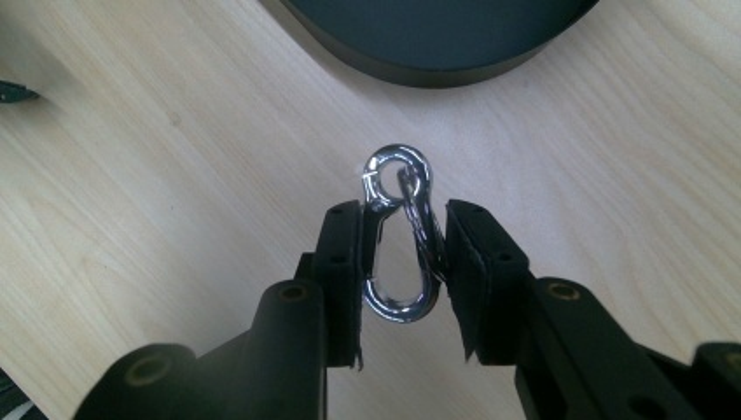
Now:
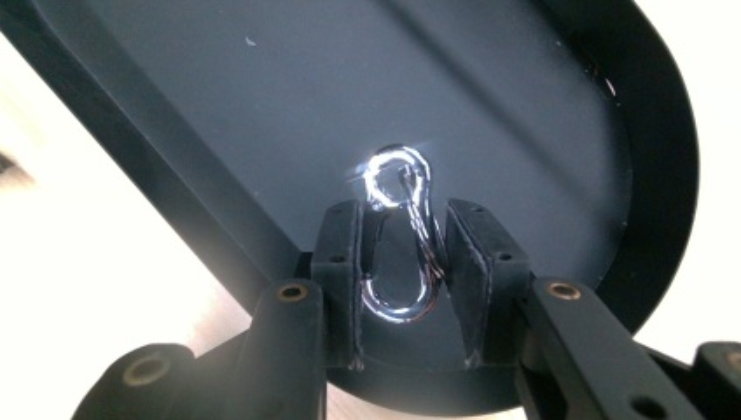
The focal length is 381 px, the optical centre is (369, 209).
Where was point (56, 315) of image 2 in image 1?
[115, 54]
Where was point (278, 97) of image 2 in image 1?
out of view
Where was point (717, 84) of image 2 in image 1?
out of view
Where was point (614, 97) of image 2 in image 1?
out of view
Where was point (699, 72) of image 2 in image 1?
out of view
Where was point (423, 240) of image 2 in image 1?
moved
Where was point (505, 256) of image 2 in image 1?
on the gripper
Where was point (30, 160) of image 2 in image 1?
out of view
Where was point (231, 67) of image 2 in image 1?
out of view
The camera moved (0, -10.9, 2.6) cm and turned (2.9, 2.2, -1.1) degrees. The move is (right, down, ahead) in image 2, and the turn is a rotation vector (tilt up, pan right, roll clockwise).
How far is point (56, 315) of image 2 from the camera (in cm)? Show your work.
Match in image 1: (115, 54)
Lens distortion: small
Without the rotation = (115, 54) rotated by (-2.9, -2.2, 1.1) degrees = (102, 67)
Shift in y = 67 − 315 = -248 px
Pixels from centre = 67 − 209 = -142 px
Depth = (focal length × move down − pixels from centre × move ahead) ÷ shift = (381 × (-10.9) − (-142) × 2.6) ÷ (-248) = (-4152.9 − (-369.2)) ÷ (-248) = -3783.7 ÷ (-248) = 15.3 cm
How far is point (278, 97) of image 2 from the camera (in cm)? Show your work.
Match in image 1: out of view, so can't triangulate
Estimated depth ≈ 14.6 cm
